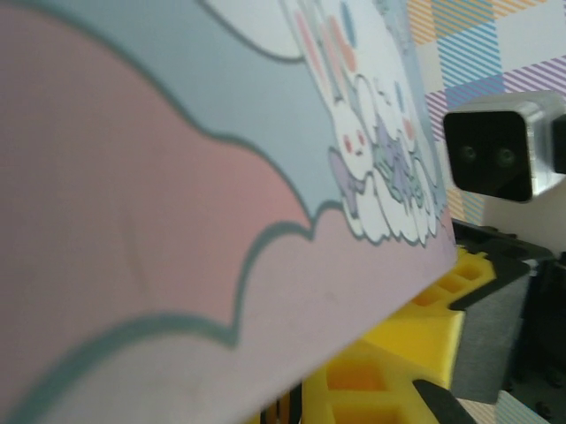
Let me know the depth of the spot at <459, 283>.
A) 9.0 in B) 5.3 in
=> B
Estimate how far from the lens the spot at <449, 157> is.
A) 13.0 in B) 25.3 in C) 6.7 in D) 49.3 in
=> C
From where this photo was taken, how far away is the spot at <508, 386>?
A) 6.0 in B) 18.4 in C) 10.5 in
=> A
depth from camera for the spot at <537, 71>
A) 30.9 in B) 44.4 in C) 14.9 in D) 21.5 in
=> D
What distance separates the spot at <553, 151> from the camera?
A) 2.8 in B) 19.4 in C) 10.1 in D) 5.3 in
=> D
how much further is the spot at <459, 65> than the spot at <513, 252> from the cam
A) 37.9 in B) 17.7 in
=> B
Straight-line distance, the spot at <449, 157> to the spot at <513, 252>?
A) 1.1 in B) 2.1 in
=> B
